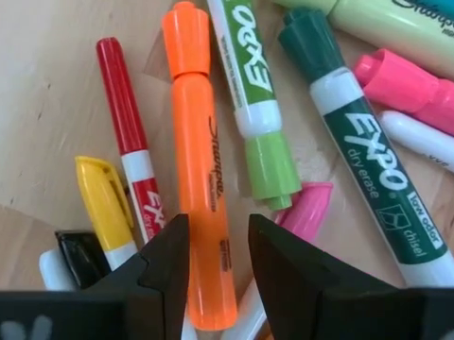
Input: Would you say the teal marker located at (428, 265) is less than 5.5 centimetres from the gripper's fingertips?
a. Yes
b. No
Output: b
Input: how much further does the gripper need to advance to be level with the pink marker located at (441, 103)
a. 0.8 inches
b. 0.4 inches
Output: a
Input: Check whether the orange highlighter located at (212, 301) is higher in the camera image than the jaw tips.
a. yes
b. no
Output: b
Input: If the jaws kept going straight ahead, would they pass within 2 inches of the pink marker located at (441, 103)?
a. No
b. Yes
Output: a
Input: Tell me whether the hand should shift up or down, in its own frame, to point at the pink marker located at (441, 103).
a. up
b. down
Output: a
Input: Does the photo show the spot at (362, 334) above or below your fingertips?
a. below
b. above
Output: a
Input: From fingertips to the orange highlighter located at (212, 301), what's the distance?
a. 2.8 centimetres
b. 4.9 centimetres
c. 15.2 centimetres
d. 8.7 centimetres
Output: a
